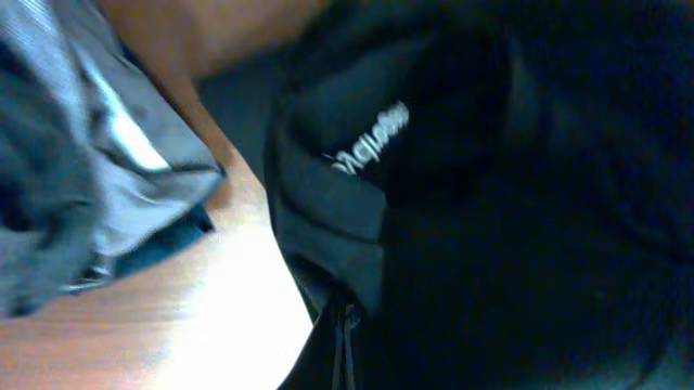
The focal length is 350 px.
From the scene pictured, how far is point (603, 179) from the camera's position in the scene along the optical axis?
0.609 ft

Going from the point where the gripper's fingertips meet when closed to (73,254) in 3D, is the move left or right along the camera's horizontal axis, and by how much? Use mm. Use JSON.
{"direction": "left", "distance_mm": 134}

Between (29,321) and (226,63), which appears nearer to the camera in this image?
(226,63)

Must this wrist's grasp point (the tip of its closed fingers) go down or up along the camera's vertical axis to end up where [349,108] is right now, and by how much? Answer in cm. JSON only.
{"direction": "up", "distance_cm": 7.9}

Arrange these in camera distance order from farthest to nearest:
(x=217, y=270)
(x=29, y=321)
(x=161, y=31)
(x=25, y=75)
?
(x=29, y=321), (x=217, y=270), (x=161, y=31), (x=25, y=75)

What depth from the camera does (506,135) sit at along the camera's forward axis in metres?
0.188

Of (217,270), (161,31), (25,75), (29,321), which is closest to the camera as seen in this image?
(25,75)

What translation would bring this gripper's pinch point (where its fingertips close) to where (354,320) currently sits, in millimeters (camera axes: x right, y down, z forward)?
(2, -5, -16)

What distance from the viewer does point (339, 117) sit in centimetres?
18.6

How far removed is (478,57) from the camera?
0.180 meters

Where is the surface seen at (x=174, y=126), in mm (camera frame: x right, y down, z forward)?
(-97, -39, 196)

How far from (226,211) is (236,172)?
0.032 metres

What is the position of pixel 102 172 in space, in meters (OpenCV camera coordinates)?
(-0.123, -0.012, 0.175)

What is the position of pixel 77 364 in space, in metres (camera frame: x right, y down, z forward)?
(-0.265, 0.166, 0.341)

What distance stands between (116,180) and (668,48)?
10.88 inches

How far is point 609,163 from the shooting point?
0.183 meters

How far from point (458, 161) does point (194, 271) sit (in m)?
0.207

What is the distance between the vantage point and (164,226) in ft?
0.737

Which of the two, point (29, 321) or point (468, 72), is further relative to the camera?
point (29, 321)

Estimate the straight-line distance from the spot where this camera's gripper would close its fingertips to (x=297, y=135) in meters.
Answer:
0.114

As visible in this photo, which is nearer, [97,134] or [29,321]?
[97,134]

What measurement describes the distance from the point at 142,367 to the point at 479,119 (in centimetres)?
36.3

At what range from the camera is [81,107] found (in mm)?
173

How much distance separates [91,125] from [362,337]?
0.179 m

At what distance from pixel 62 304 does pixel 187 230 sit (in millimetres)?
186

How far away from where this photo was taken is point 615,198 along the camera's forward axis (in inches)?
7.33

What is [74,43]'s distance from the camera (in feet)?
0.561
